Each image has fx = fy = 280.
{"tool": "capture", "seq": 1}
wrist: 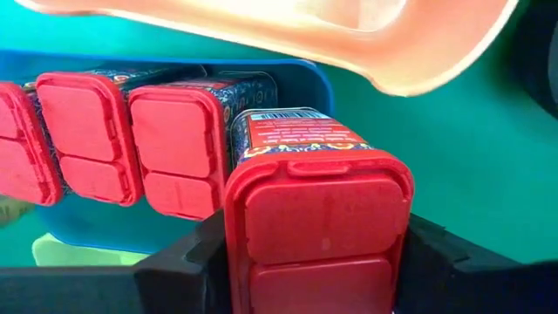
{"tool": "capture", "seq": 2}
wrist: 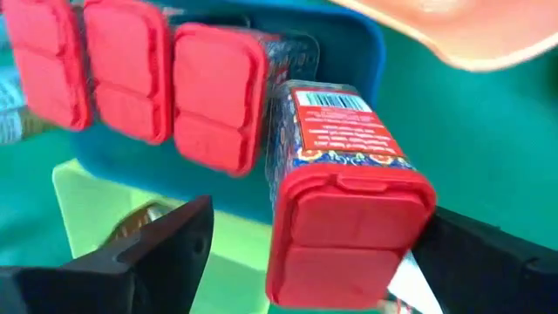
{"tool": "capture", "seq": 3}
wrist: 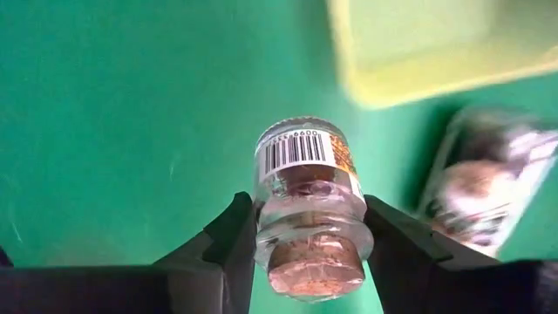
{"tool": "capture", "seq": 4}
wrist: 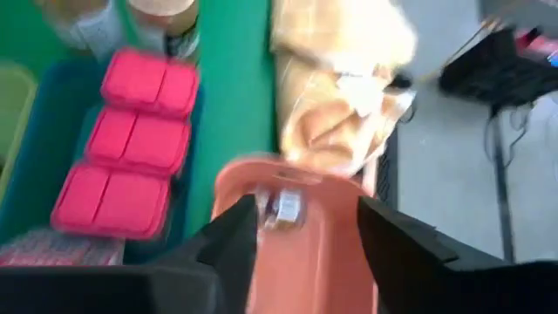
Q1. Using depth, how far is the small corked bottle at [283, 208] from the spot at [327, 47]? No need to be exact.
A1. 177 millimetres.

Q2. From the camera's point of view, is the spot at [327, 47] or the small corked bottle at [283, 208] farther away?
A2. The spot at [327, 47].

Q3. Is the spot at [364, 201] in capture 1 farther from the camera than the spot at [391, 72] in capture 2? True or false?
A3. False.

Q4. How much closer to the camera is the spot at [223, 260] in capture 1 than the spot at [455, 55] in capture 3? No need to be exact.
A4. 110 millimetres.

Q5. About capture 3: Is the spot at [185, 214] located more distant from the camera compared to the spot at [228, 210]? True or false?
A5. True.

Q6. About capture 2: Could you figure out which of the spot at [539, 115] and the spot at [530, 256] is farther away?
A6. The spot at [539, 115].

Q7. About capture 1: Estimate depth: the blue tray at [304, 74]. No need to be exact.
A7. 182 millimetres.

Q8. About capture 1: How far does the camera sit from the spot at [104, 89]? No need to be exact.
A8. 120 millimetres.

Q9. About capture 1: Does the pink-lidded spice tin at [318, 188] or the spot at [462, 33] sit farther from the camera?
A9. The spot at [462, 33].

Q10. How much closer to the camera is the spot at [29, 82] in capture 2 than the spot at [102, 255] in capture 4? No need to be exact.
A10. 36 millimetres.

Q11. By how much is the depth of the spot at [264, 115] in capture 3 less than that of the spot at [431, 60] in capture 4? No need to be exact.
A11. 1099 millimetres.

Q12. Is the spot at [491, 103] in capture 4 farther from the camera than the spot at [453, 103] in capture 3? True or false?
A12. True.

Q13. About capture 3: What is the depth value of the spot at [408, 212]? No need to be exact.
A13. 263 millimetres.

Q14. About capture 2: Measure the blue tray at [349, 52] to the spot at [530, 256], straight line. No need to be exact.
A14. 147 millimetres.

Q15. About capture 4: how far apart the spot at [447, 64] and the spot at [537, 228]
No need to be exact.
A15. 813 millimetres.

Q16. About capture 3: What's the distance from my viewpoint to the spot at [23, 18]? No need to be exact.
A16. 194 millimetres.

